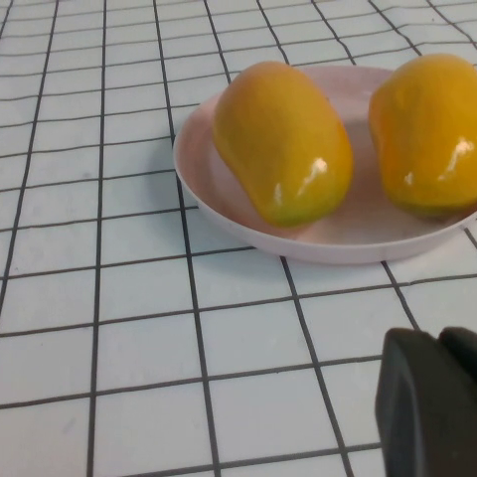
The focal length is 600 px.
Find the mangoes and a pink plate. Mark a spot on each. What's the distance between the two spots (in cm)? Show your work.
Mangoes: pixel (281, 141), depth ~ 29.8 cm
Pink plate: pixel (331, 243), depth ~ 30.5 cm
Difference in the image plane ~ 5.7 cm
Depth difference = 30.5 - 29.8 = 0.7 cm
Distance = sqrt(difference in the image plane**2 + depth difference**2) = sqrt(5.7**2 + 0.7**2) = 5.7 cm
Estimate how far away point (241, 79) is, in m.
0.347
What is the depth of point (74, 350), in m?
0.274
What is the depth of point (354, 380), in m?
0.249
